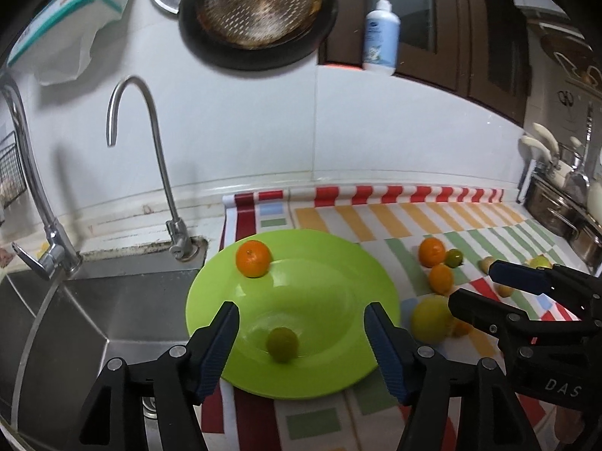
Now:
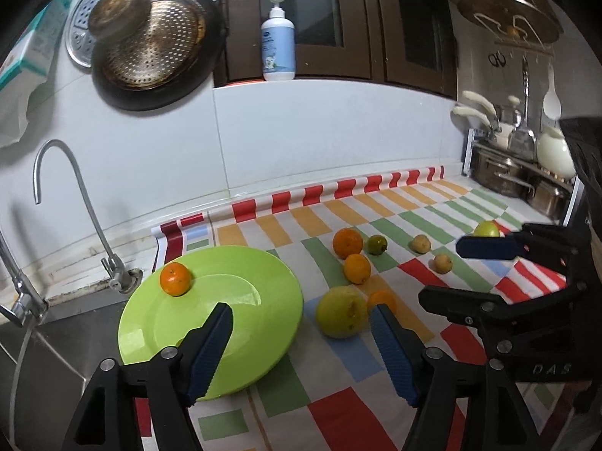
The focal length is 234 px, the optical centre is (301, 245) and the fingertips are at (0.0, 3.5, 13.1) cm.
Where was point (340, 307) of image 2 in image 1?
[438, 316]
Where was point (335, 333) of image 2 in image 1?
[428, 339]
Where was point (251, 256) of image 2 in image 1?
[343, 248]
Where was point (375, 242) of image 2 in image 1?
[453, 255]
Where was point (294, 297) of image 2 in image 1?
[389, 298]
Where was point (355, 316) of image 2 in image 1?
[451, 326]
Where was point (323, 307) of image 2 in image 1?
[422, 314]
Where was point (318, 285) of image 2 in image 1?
[405, 288]
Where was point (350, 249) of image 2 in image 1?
[435, 258]
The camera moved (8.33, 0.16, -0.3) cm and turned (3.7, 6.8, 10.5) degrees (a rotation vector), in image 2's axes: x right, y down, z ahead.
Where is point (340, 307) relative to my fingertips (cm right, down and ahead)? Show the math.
Match in image 1: (438, 316)
Lens distortion: too large to triangulate
Depth: about 19.3 cm
Right of the camera = (x - centre x) * depth / focal length = (340 - 301) * 19.3 / 234 = 3.2 cm
Down from the camera = (y - centre y) * depth / focal length = (307 - 245) * 19.3 / 234 = 5.1 cm
From the fingertips = (right, down, depth) - fingertips = (3.2, 5.1, 19.3) - (0.0, 3.5, 13.1) = (3.2, 1.6, 6.2) cm
Between the fingers? no
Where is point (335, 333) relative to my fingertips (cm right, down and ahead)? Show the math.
Match in image 1: (428, 339)
Lens distortion: too large to triangulate
Depth: about 19.6 cm
Right of the camera: about 3.0 cm
Down from the camera: about 7.8 cm
From the fingertips = (right, down, depth) - fingertips = (3.0, 7.8, 19.6) - (0.0, 3.5, 13.1) = (3.0, 4.3, 6.5) cm
Between the fingers? no
